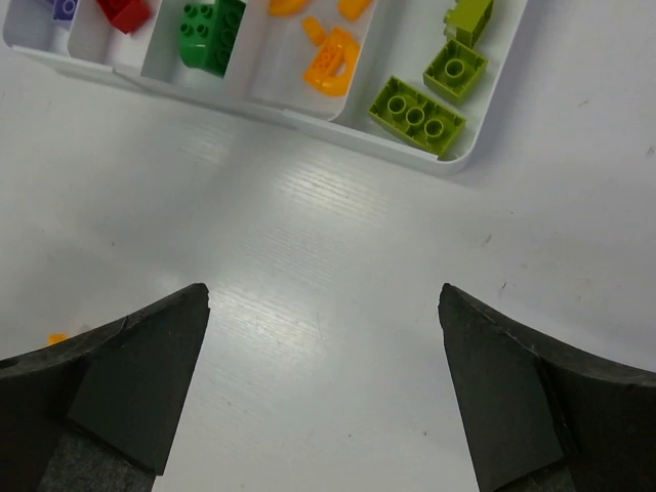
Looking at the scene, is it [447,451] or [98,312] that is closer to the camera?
[447,451]

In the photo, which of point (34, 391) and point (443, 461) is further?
point (443, 461)

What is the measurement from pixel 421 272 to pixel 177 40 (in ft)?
0.958

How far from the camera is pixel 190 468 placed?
351 millimetres

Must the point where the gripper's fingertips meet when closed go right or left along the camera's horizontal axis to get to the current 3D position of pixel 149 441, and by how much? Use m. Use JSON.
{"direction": "left", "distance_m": 0.044}

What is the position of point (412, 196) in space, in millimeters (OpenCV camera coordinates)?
(58, -36, 309)

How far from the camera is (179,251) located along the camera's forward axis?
0.360 meters

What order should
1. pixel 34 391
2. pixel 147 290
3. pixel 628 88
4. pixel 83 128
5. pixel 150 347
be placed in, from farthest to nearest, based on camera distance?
pixel 83 128
pixel 147 290
pixel 628 88
pixel 150 347
pixel 34 391

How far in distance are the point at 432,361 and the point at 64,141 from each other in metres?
0.403

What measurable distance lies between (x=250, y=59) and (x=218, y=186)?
0.356 ft

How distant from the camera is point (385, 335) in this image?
311 millimetres

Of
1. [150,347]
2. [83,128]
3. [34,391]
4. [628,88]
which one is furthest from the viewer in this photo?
[83,128]

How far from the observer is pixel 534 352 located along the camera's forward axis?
8.5 cm

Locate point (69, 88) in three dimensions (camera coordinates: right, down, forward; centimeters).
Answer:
(-26.7, -15.5, 39.8)

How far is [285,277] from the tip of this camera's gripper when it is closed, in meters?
0.188

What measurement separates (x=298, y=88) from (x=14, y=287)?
13.92 inches

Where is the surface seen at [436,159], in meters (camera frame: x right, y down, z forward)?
(0.065, -0.055, 0.264)

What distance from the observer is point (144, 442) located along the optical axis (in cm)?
10.2

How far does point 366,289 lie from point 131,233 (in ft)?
0.743

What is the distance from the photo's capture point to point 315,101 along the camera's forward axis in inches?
12.86

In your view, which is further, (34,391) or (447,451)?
(447,451)

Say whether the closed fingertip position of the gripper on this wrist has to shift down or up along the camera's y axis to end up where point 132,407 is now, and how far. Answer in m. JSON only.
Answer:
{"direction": "down", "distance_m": 0.021}

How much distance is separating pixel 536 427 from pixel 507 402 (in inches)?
0.50

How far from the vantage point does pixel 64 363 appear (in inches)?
3.04

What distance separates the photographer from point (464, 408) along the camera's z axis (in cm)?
11.9

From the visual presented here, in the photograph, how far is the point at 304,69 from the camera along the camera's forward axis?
33.0cm

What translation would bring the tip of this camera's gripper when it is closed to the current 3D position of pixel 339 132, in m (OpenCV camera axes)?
(0.008, -0.097, 0.136)
